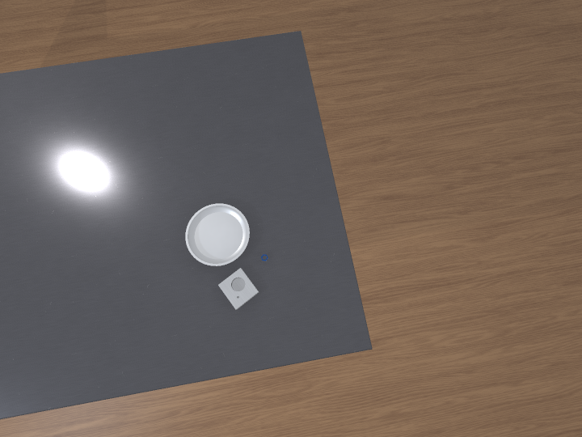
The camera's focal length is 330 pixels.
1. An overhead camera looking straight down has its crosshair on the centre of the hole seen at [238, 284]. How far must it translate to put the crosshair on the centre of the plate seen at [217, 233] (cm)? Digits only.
11.2
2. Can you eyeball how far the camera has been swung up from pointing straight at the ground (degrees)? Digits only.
16
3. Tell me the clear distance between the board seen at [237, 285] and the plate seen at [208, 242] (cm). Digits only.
1.9
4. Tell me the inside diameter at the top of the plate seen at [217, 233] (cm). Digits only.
12.3
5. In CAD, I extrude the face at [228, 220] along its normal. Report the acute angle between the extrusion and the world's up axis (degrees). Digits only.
0
